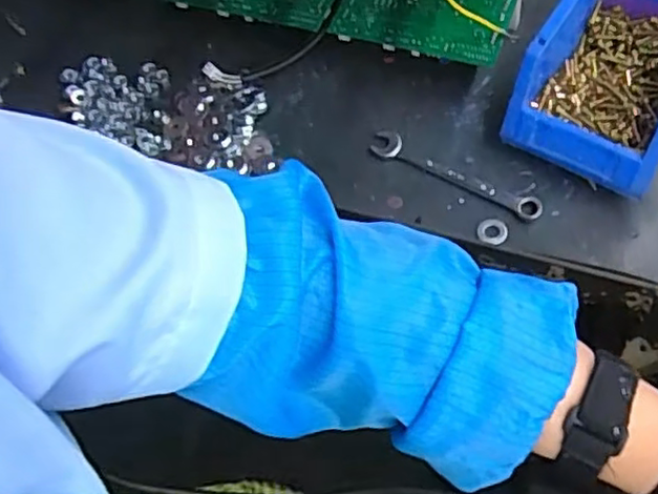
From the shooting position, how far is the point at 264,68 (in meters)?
0.53

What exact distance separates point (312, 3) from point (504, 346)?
12.45 inches

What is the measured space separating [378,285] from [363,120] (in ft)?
0.77

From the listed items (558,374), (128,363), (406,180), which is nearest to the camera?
(128,363)

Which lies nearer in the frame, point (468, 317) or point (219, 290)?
point (219, 290)

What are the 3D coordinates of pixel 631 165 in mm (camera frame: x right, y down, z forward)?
(190, -51, 404)

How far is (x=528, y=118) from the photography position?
431 mm

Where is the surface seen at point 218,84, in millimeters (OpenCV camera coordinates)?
(-81, -123, 536)

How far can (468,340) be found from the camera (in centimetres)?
29.9

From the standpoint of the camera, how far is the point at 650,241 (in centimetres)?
41.7

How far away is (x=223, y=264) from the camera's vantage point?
0.26 metres

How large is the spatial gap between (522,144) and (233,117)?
8.45 inches

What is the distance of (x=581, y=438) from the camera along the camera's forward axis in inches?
11.85

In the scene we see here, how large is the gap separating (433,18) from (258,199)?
0.828 feet

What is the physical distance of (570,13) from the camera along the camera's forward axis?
44.0 cm

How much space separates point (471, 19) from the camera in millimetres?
466

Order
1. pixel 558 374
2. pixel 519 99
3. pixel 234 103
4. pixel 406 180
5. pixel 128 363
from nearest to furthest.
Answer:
1. pixel 128 363
2. pixel 558 374
3. pixel 519 99
4. pixel 406 180
5. pixel 234 103

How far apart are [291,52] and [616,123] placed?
0.25 meters

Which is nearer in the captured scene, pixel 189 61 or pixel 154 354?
pixel 154 354

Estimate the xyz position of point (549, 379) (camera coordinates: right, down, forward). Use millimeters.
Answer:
(96, 59, 292)

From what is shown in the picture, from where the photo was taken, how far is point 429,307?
30.2 cm

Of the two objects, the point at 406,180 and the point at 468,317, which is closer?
the point at 468,317

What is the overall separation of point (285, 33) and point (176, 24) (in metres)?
0.09
